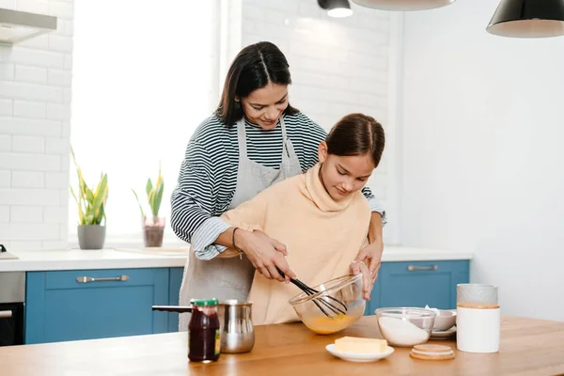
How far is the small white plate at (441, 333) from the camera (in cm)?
210.7
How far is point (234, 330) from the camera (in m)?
1.819
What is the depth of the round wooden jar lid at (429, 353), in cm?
184.6
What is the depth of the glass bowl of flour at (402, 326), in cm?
198.1
